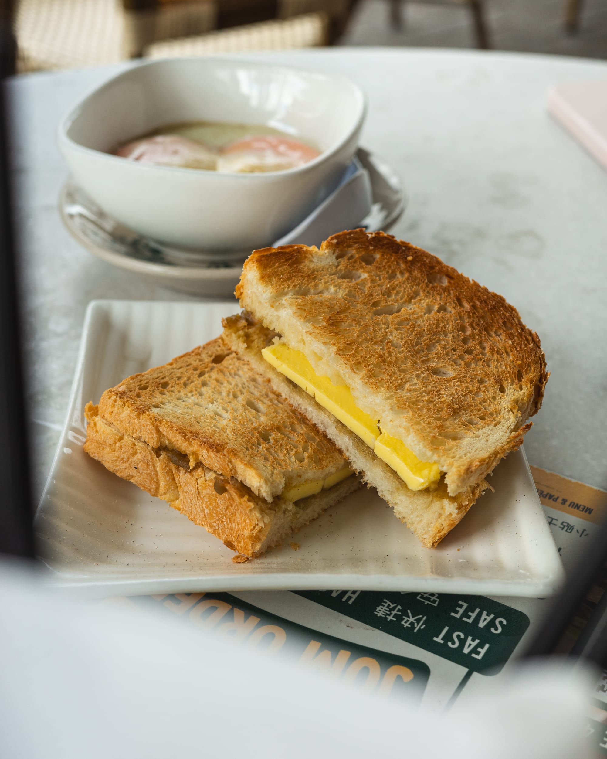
Measure the thick butter slice seen at (352, 417) for me, longest side. In cm, please. Number only.
7.7
For my lab report, what is the width of the thick butter slice seen at (352, 417), in cm? Number only.
4.1
The sandwich half seen at (395, 366) — how long is it, in cm? Number only.
12.1
length the soft boiled egg seen at (170, 152) please
In cm, please. Number only.
4.4
Ranking the thick butter slice seen at (352, 417) and the soft boiled egg seen at (170, 152) by distance from the camera, which comes out farther?
soft boiled egg
